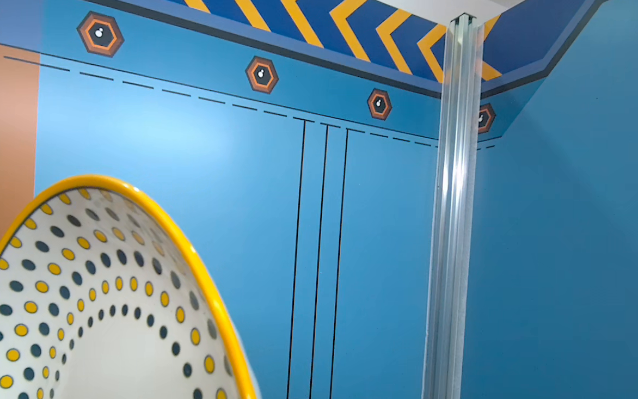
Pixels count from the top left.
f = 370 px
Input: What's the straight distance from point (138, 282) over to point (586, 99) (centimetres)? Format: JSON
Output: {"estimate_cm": 55}
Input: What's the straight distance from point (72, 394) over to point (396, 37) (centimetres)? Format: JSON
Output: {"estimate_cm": 62}
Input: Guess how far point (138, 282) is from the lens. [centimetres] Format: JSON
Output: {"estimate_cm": 14}
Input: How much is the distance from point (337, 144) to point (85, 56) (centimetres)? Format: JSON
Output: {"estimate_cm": 34}
